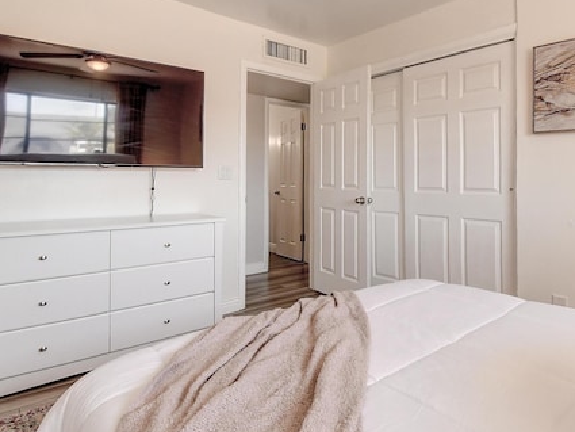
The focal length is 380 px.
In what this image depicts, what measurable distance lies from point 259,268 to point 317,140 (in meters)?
1.95

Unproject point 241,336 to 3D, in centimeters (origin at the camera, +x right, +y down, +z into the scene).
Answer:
(-13, 37, 124)

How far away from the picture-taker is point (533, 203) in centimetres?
229

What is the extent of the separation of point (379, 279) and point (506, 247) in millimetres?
1245

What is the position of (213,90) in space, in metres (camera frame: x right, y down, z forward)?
(-0.61, -1.08, 3.27)

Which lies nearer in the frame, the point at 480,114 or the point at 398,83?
the point at 480,114

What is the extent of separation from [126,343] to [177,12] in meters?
2.47

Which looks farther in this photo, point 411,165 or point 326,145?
point 326,145

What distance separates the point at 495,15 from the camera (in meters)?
2.42

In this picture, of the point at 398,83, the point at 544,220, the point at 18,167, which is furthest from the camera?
the point at 398,83

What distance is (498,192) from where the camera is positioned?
2507 mm

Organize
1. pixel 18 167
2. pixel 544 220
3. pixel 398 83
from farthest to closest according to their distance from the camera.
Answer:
1. pixel 398 83
2. pixel 18 167
3. pixel 544 220

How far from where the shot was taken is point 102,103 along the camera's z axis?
2.70 meters

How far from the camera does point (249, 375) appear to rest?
39.1 inches

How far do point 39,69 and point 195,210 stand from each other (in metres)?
1.36

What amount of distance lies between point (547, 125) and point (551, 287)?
105 cm

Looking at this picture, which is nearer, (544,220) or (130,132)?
(544,220)

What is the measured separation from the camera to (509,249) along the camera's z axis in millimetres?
2474

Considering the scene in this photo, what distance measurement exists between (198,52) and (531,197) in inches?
110

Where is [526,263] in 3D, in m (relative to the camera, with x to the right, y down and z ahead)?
(1.61, 0.32, 2.34)

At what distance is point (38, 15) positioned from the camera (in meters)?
2.64

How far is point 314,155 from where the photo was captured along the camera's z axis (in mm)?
3865

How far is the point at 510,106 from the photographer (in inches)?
94.3
